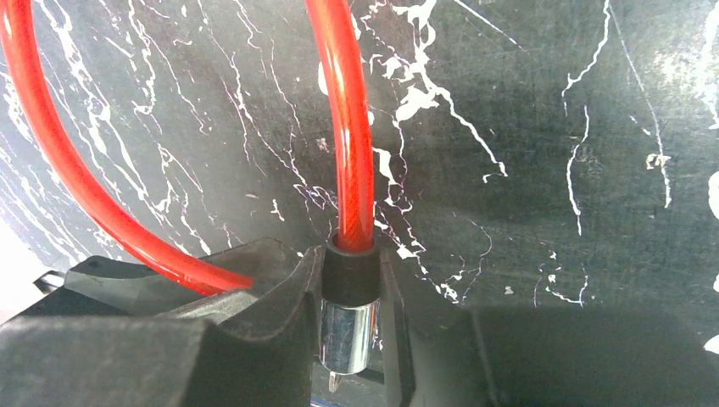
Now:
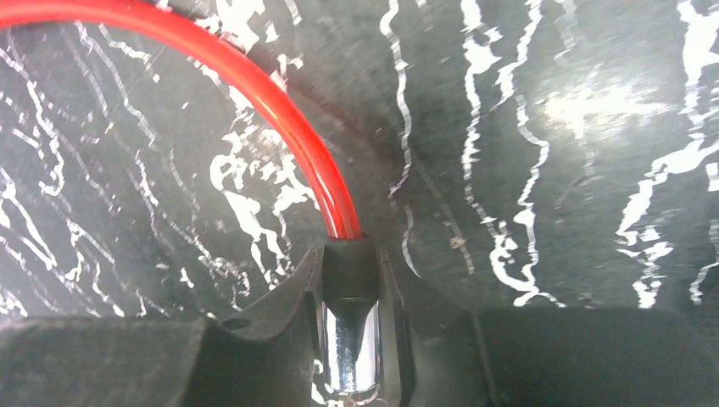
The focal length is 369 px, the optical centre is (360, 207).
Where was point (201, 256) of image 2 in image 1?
[296, 184]
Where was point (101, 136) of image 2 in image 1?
[194, 37]
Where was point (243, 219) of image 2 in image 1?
hidden
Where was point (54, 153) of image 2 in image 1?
[147, 63]
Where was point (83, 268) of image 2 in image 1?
[172, 198]
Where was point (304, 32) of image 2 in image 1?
out of view
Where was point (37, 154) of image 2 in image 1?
[130, 66]
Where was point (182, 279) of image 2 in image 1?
[273, 211]
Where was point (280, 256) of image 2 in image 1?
[392, 182]
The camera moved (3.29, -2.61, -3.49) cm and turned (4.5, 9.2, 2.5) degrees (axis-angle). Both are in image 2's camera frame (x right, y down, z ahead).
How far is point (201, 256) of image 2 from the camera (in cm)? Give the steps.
Same point in image 1: (296, 184)
Lens distortion: small
Corrected for the turn = (296, 184) rotated by (-4.5, -9.2, -2.5) degrees = (232, 217)
Parallax in y = 217 − 256 = -39 px
Pixels from centre = 217 − 207 = 10 px
Depth = (focal length × move down − pixels from centre × move ahead) ÷ parallax = (369 × (-2.61) − 10 × (-3.49)) ÷ (-39) = (-963.09 − (-34.9)) ÷ (-39) = -928.19 ÷ (-39) = 23.8 cm
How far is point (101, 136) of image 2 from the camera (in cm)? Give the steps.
Same point in image 1: (194, 37)
Lens distortion: small
Corrected for the turn = (194, 37) rotated by (-4.5, -9.2, -2.5) degrees = (116, 66)
Parallax in y = 66 − 136 = -70 px
Pixels from centre = 66 − 207 = -141 px
Depth = (focal length × move down − pixels from centre × move ahead) ÷ parallax = (369 × (-2.61) − (-141) × (-3.49)) ÷ (-70) = (-963.09 − 492.09) ÷ (-70) = -1455.18 ÷ (-70) = 20.8 cm
